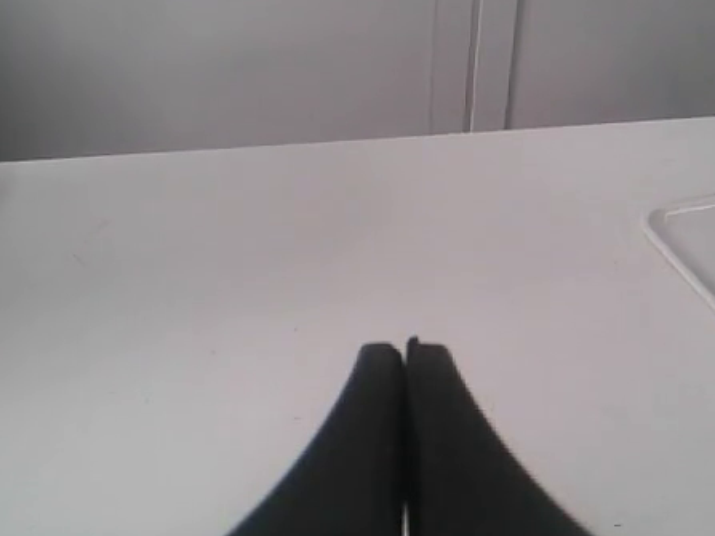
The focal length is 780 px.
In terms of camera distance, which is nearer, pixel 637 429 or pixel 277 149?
pixel 637 429

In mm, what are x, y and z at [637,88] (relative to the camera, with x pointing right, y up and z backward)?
(420, 268, -1146)

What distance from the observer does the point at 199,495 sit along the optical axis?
43.5 centimetres

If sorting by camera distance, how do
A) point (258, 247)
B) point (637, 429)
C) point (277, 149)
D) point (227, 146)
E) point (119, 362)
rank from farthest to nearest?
1. point (227, 146)
2. point (277, 149)
3. point (258, 247)
4. point (119, 362)
5. point (637, 429)

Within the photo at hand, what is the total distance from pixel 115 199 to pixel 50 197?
55 millimetres

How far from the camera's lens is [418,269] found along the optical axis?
1.912ft

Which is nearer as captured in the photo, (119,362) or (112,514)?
(112,514)

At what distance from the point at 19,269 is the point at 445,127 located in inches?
27.96

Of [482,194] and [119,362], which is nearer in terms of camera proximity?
[119,362]

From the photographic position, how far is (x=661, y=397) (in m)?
0.479

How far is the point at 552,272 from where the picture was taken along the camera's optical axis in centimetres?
57.6

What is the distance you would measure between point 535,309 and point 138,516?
0.280m

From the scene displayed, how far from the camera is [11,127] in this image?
3.622ft

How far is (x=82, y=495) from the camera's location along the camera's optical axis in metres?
0.437

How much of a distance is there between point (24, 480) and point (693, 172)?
1.862 feet

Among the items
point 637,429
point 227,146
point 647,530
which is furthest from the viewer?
point 227,146

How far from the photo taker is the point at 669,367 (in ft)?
1.638

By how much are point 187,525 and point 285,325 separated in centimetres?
15.2

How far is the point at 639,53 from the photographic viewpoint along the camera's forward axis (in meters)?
1.109

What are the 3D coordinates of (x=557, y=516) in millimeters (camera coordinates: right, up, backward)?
(18, -23, -74)

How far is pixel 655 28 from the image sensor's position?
1085 mm

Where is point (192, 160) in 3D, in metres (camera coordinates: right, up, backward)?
(-0.149, 0.098, -0.717)

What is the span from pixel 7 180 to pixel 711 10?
93.5cm
